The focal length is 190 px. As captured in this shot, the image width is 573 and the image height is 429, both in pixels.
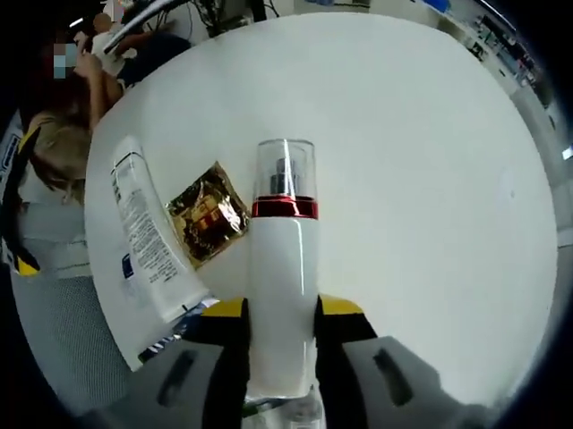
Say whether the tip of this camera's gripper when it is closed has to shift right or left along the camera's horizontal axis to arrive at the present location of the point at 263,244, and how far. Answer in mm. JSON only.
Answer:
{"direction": "left", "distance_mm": 22}

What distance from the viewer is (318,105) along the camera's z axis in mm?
151

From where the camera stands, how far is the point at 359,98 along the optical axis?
150 mm

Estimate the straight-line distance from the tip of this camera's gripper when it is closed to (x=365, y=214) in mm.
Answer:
73

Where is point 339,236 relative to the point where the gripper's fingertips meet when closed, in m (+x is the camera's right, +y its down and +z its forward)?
(0.028, -0.039, 0.001)

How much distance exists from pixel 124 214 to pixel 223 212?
96mm

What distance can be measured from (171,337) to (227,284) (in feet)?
0.283

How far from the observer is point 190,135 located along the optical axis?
0.157 meters

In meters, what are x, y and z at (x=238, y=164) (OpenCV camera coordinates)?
(-0.037, -0.040, 0.146)

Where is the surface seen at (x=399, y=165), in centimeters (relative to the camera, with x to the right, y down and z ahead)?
(9.7, -4.1, 13.4)

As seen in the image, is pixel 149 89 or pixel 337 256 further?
pixel 149 89

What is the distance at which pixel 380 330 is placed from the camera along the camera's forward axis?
11.1 centimetres

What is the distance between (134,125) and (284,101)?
0.206 metres

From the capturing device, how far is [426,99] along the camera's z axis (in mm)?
146

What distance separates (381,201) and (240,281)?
12.1 centimetres

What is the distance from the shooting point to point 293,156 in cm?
10.9

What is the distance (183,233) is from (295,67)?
0.678ft

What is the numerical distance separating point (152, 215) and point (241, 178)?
0.260 feet

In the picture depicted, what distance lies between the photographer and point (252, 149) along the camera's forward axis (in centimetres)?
14.7

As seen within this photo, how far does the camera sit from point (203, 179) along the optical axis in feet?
0.478

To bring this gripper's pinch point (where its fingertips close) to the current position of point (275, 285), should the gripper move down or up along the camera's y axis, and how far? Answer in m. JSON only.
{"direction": "up", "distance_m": 0.020}

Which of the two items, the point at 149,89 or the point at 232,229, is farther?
the point at 149,89

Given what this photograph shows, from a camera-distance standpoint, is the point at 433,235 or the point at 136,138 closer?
the point at 433,235

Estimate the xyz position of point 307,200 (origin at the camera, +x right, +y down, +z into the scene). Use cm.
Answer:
(1.2, -0.7, 10.1)

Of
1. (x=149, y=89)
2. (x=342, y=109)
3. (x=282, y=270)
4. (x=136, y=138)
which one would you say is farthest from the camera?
(x=149, y=89)

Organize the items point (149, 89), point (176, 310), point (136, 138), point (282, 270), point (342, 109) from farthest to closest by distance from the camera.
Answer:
point (149, 89) > point (136, 138) > point (342, 109) > point (176, 310) > point (282, 270)

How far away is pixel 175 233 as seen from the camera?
137 millimetres
